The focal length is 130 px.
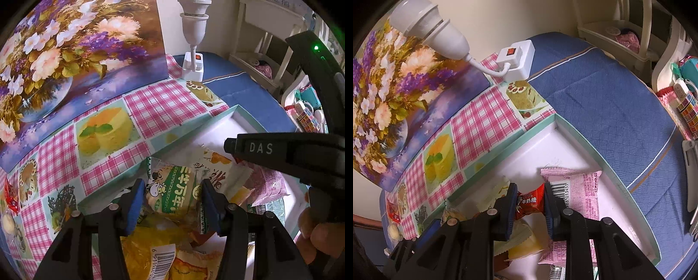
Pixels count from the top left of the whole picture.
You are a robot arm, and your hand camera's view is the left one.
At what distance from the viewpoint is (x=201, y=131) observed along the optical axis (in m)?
0.19

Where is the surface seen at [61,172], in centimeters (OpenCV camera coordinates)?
(-19.4, 4.3, 17.0)

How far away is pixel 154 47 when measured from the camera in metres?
0.21

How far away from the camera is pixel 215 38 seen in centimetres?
32.6

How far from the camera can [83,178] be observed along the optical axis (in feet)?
0.55

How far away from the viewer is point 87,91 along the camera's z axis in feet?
0.67

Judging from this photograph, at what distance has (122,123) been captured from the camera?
0.702 ft

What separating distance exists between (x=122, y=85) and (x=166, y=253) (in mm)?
282

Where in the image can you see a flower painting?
(64, 64)

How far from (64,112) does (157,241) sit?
28.4cm

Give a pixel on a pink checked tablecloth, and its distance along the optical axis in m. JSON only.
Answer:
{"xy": [157, 103], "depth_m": 0.236}

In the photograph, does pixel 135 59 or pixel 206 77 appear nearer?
pixel 135 59

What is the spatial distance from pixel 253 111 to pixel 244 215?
0.24 meters

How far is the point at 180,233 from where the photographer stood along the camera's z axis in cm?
11.1

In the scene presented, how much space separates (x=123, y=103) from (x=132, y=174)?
0.495 feet

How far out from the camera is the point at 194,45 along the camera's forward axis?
0.476ft

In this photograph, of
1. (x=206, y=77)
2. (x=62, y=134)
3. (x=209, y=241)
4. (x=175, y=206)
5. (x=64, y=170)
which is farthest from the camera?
(x=206, y=77)

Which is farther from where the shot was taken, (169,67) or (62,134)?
(169,67)

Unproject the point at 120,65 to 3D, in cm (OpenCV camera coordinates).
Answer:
(-10.0, -15.9, 20.7)

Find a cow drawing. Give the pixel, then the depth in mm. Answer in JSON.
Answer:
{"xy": [154, 189], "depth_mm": 110}
